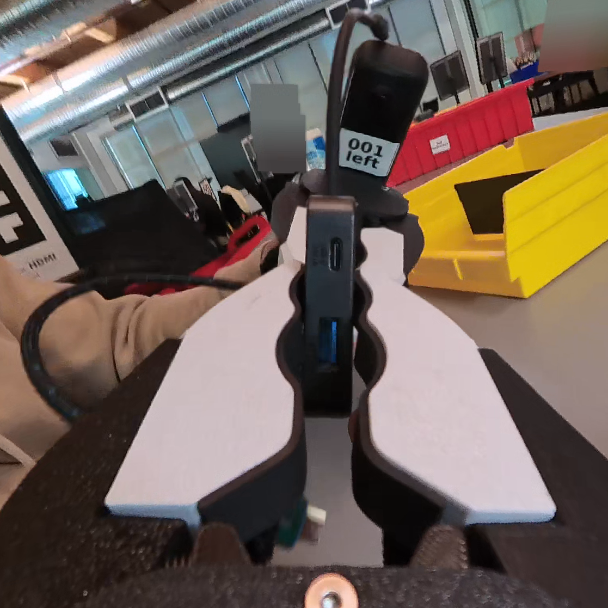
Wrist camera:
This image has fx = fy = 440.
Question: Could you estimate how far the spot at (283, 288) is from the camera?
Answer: About 11.4 centimetres

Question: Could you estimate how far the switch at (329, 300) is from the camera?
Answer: About 11.4 centimetres

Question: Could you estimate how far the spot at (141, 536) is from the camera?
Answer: About 6.2 centimetres

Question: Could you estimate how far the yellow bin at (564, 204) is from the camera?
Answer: About 37.9 centimetres

